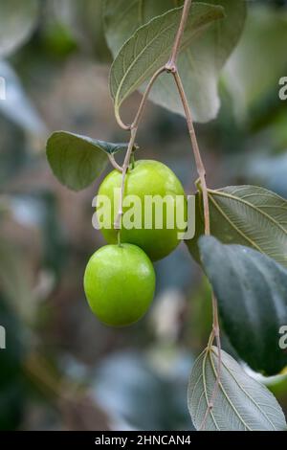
Tell me the distance from the camera to the leaf near (155, 48).
(1) 0.468m
(2) 0.109m
(3) 0.226m
=> 1
